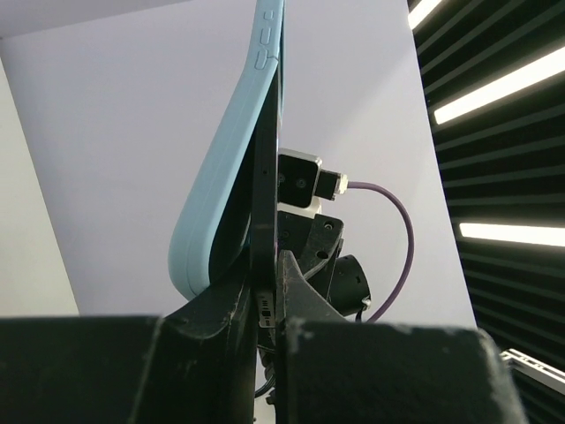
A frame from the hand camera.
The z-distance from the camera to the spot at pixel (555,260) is 7.1ft.
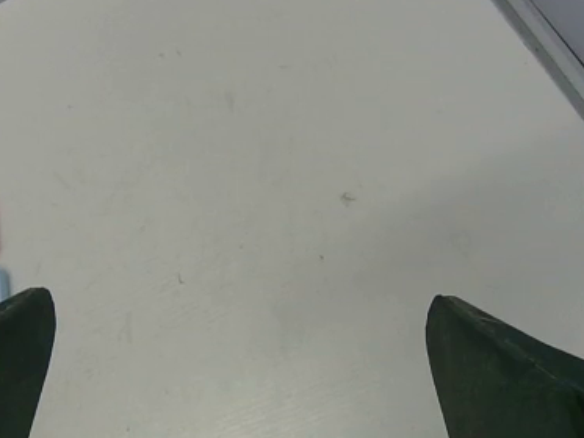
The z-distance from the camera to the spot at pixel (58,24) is 2.0ft.
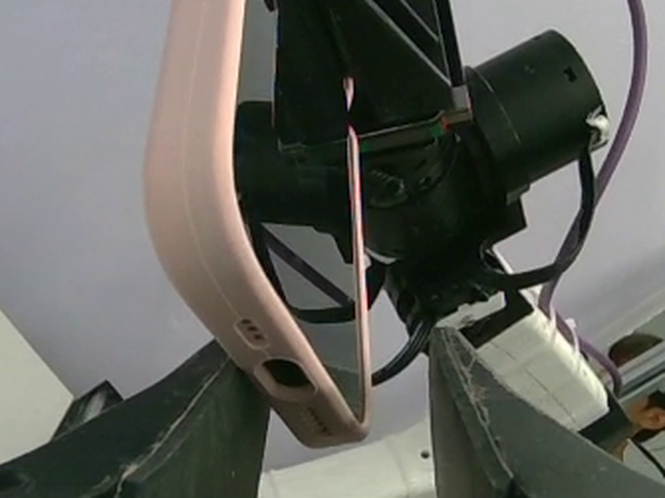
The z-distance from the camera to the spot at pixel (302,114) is 0.7ft.
